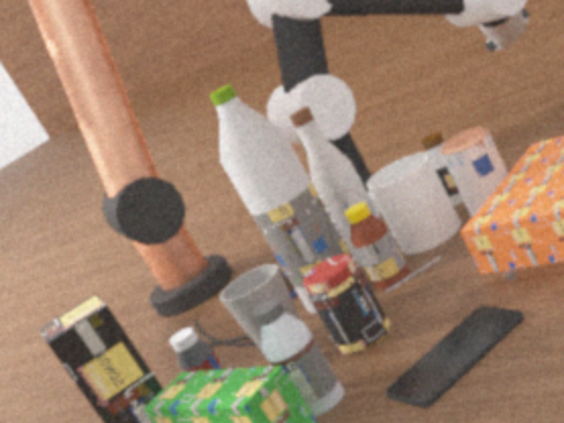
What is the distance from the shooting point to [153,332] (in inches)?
59.08

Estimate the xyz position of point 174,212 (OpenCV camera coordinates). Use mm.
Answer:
(-167, 3, 1490)

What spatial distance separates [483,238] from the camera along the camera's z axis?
3.390ft

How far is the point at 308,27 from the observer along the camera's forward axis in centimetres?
142.5

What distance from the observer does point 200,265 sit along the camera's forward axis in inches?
60.55

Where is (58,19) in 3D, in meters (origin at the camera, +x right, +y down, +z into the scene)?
(-0.326, -0.283, 1.433)

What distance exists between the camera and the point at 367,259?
1161 mm

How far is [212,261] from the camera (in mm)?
1566

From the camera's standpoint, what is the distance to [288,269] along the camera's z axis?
1.210m

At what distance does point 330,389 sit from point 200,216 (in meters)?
1.158

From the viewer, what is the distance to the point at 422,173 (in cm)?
119.8

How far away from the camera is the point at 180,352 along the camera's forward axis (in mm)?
1120

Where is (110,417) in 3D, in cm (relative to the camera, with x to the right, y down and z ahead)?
(-17.5, 21.5, 97.9)
